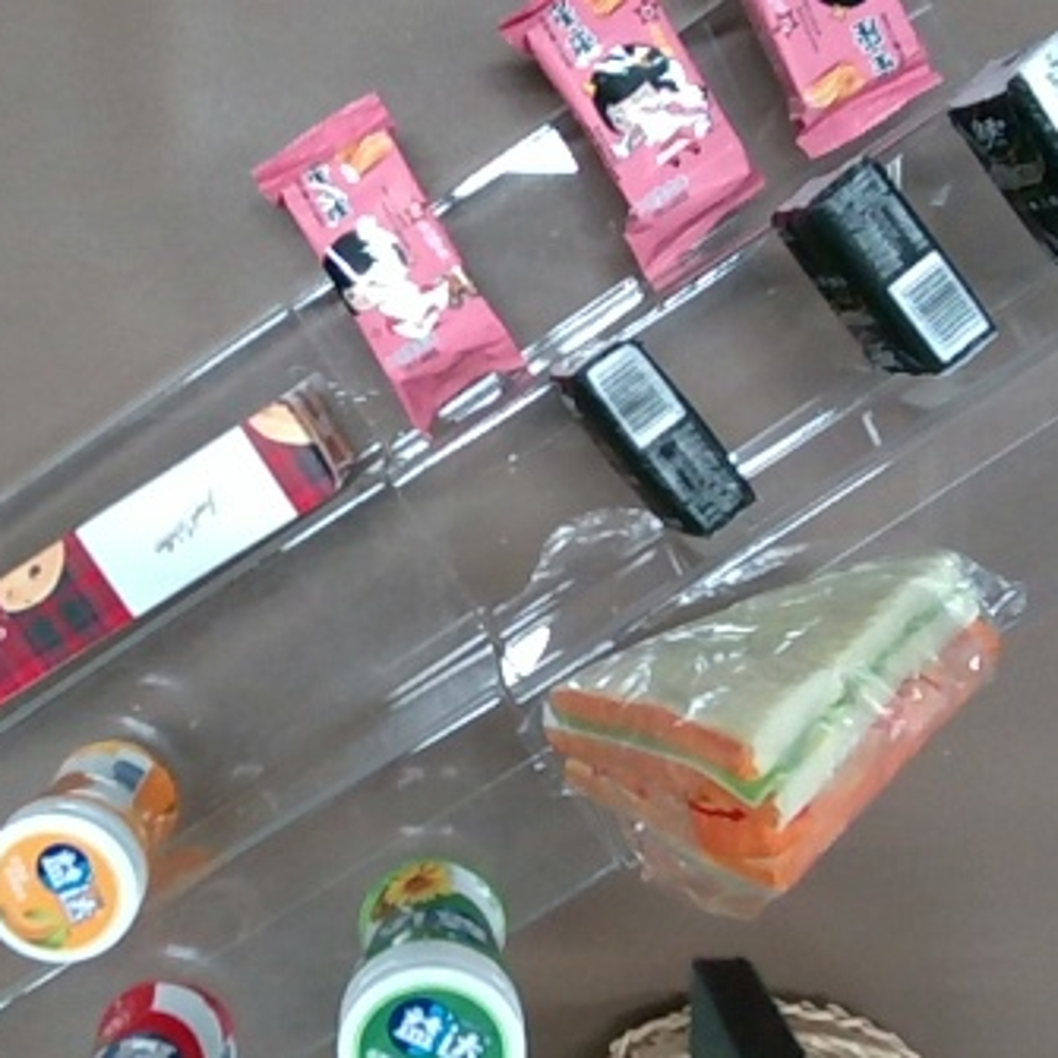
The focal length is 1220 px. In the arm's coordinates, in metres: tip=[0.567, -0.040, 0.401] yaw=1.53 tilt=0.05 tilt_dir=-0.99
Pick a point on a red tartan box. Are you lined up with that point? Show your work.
Red tartan box: pixel (71, 598)
Spot straight below the gripper: (440, 533)
Offset right in the picture ≈ -0.134 m
Offset up in the picture ≈ -0.005 m
Picture right, in the arm's axes = (cos(yaw), sin(yaw)) = (cos(1.53), sin(1.53)) = (0.041, 0.999)
Picture up, in the arm's axes = (-sin(yaw), cos(yaw)) = (-0.999, 0.041)
Move = offset right × picture right + offset up × picture up = -0.134 × (0.041, 0.999) + (-0.005) × (-0.999, 0.041) = (0.000, -0.134) m
New position = tip + move = (0.567, -0.040) + (0.000, -0.134) = (0.567, -0.174) m
Length of the move = √(0.000² + (-0.134)²) = 0.134 m
Lined up (within 0.02 m)? 0.134 ≥ 0.02, so no
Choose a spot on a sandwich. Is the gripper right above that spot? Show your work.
Sandwich: pixel (784, 731)
Spot straight below the gripper: (440, 533)
Offset right in the picture ≈ 0.096 m
Offset up in the picture ≈ -0.019 m
Picture right, in the arm's axes = (cos(yaw), sin(yaw)) = (cos(1.53), sin(1.53)) = (0.041, 0.999)
Picture up, in the arm's axes = (-sin(yaw), cos(yaw)) = (-0.999, 0.041)
Move = offset right × picture right + offset up × picture up = 0.096 × (0.041, 0.999) + (-0.019) × (-0.999, 0.041) = (0.023, 0.095) m
New position = tip + move = (0.567, -0.040) + (0.023, 0.095) = (0.590, 0.055) m
Length of the move = √(0.023² + 0.095²) = 0.098 m
Lined up (within 0.02 m)? 0.098 ≥ 0.02, so no
